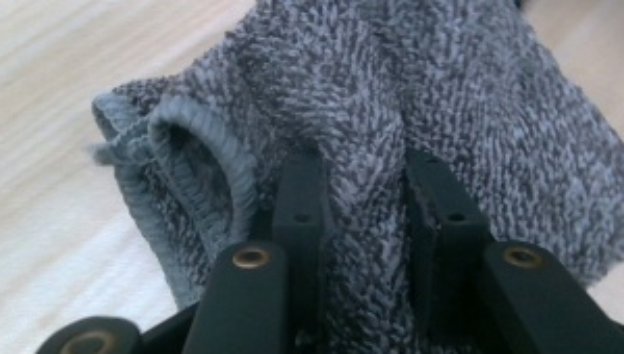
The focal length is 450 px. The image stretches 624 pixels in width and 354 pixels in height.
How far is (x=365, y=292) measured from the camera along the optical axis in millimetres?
78

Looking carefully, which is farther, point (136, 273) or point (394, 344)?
point (136, 273)

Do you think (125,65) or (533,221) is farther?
(125,65)

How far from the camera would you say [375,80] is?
0.086 metres

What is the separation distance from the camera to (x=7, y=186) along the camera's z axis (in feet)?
0.397

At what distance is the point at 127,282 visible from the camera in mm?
118

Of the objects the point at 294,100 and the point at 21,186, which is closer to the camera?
the point at 294,100

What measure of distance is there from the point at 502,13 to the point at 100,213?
11.0 centimetres

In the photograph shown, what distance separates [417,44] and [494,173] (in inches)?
1.20

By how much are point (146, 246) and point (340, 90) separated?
7.0 cm

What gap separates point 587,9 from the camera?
0.151 meters

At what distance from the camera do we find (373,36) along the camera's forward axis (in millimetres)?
90

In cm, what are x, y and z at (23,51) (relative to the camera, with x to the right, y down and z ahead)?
(-8.4, -3.7, 13.1)

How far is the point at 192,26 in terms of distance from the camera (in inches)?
5.39

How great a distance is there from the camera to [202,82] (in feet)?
0.282

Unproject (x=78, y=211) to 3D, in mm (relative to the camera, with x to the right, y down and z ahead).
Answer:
(-62, 9, 121)

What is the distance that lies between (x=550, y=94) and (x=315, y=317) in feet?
0.225

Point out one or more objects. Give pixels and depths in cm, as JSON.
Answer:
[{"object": "grey cloth", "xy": [417, 96], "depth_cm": 9.0}]
